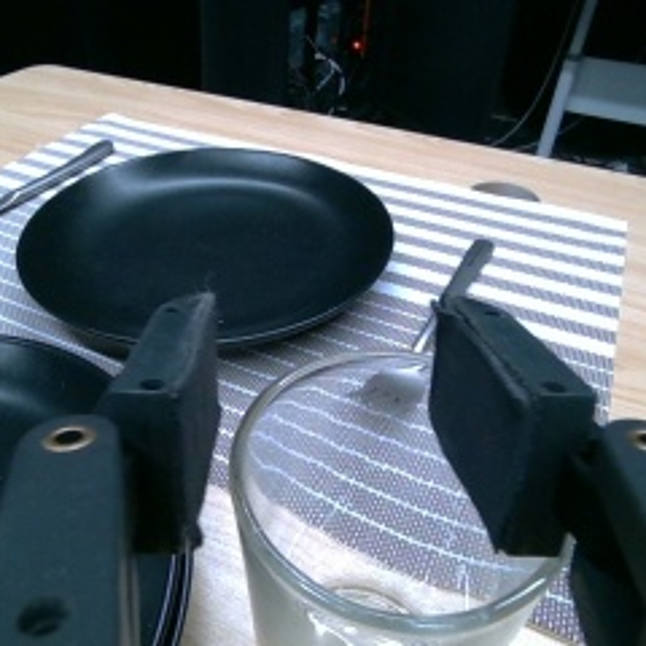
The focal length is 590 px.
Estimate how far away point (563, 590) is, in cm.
19.9
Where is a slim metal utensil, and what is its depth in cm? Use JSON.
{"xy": [391, 388], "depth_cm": 13.5}
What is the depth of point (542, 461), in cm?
7.5
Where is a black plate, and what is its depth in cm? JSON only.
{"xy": [248, 224], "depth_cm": 37.1}
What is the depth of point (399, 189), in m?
0.43
